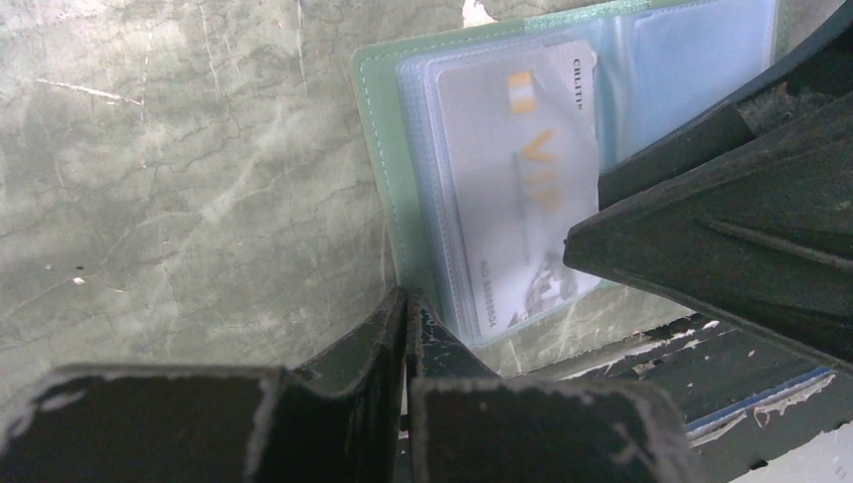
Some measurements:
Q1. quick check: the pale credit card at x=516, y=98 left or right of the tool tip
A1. right

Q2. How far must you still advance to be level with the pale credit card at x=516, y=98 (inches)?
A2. 1.2 inches

